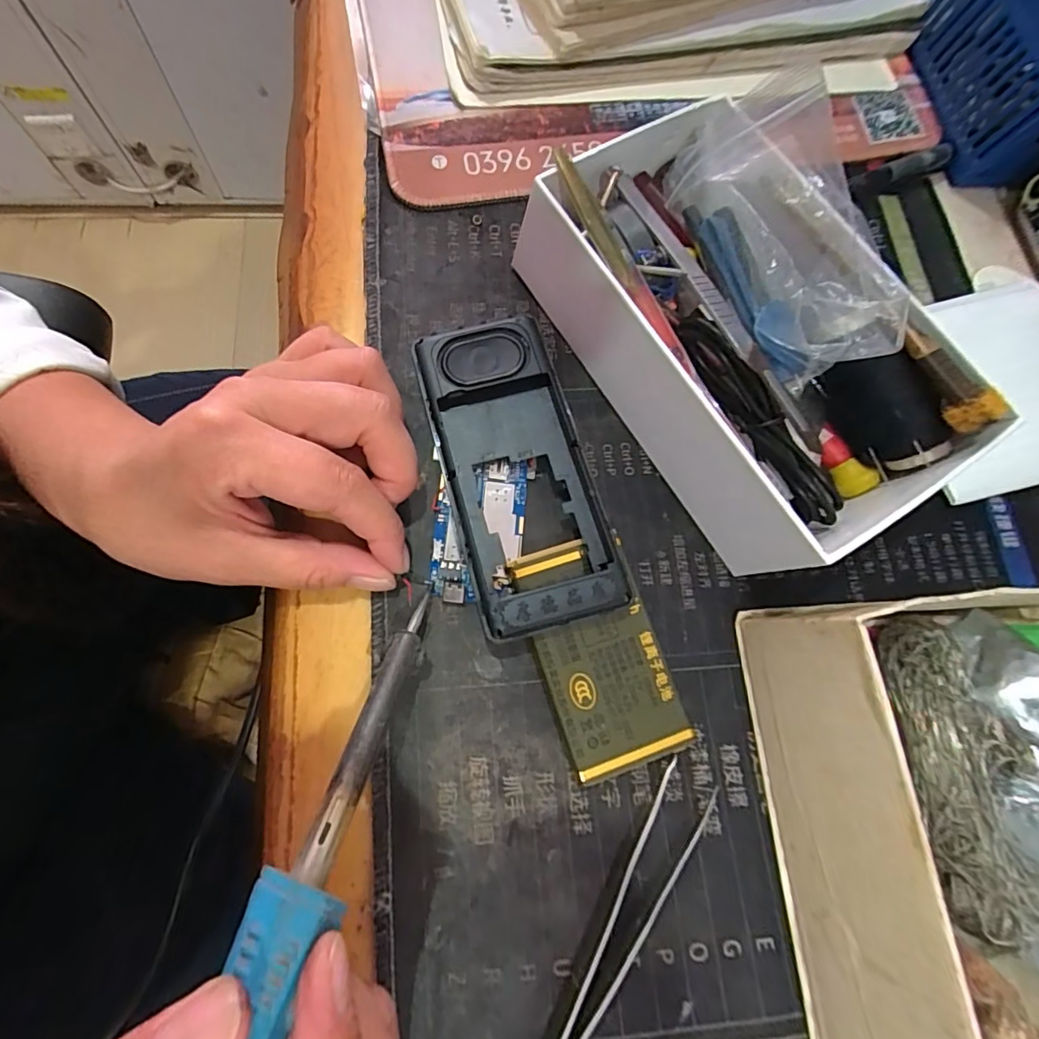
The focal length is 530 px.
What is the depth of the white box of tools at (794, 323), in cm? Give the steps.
Endpoints: (629, 132), (881, 533)
Actual size ≈ 18.6 cm
Size in pixels = √((881 − 629)² + (533 − 132)²) = 474 px
Depth = focal length × actual size / size in pixels = 530 × 18.6 / 474 = 20.8 cm
